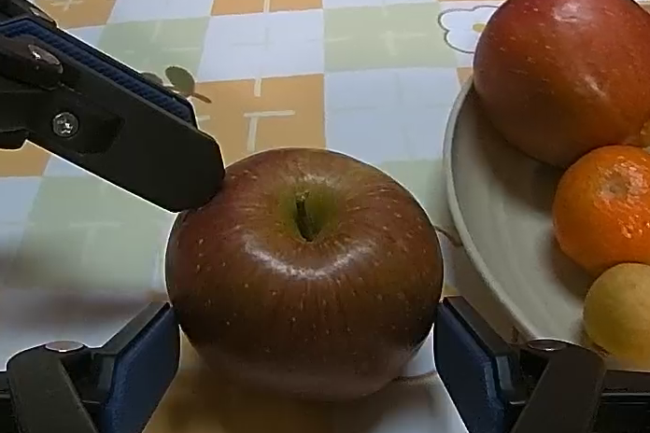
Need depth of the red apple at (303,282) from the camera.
12.6 centimetres
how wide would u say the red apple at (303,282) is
5.5 centimetres
